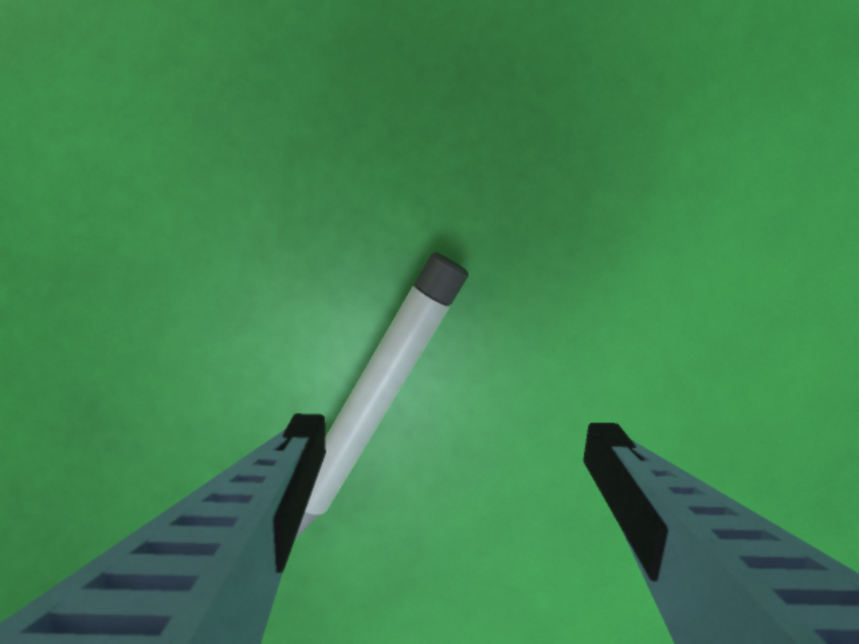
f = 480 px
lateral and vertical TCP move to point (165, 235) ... 0.097 metres left / 0.042 metres up
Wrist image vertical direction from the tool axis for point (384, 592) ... down
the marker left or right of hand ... left
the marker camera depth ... 0.167 metres
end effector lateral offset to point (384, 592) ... 0.025 metres left
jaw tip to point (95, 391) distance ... 0.145 metres
